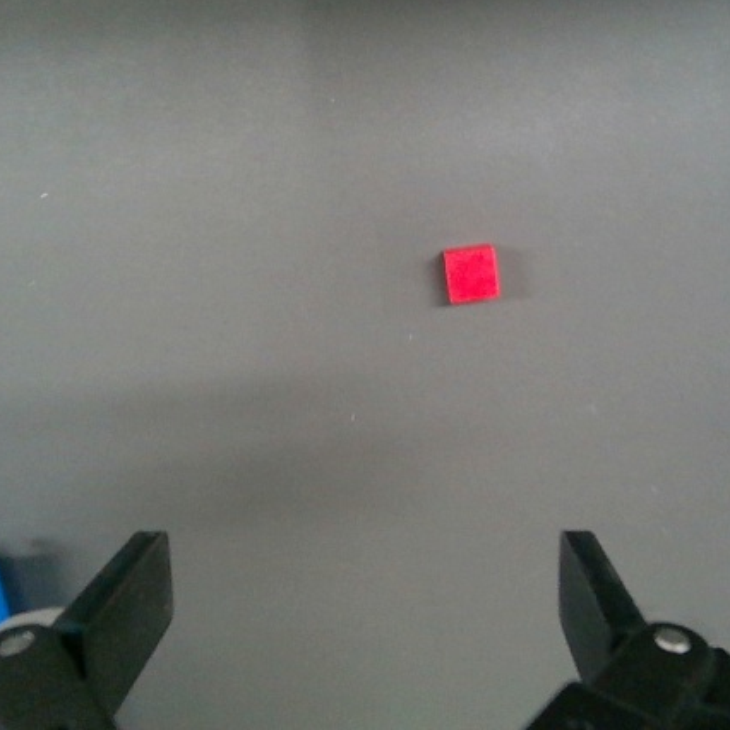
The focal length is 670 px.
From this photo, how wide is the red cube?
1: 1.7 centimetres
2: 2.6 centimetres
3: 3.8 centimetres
3
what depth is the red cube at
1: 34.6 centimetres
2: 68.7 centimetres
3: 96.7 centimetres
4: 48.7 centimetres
4
